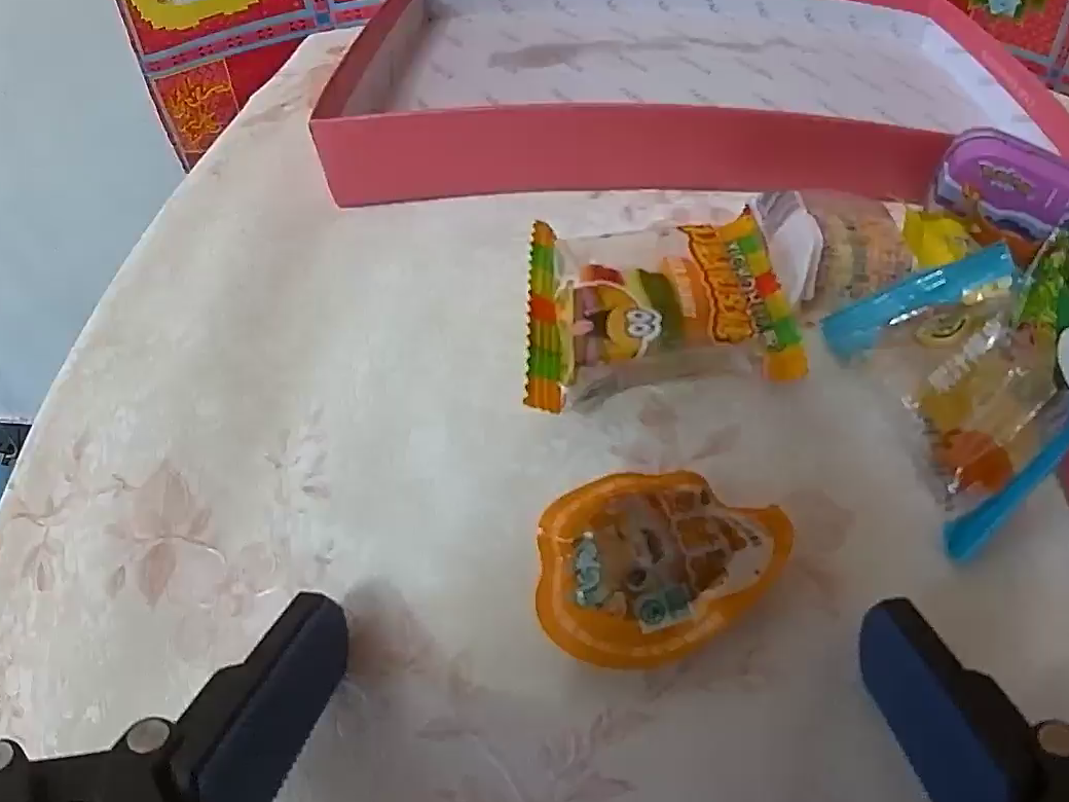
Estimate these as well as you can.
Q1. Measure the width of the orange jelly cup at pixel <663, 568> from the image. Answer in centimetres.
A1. approx. 4.4 centimetres

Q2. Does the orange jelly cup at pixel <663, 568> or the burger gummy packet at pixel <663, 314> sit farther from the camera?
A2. the burger gummy packet

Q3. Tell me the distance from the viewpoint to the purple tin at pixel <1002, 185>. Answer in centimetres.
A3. approx. 14.0 centimetres

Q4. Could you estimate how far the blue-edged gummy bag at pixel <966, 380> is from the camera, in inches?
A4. approx. 4.8 inches

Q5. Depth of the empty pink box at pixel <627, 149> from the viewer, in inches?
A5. approx. 6.8 inches

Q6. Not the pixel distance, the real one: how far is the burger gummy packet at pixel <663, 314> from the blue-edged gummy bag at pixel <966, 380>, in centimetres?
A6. approx. 6.9 centimetres

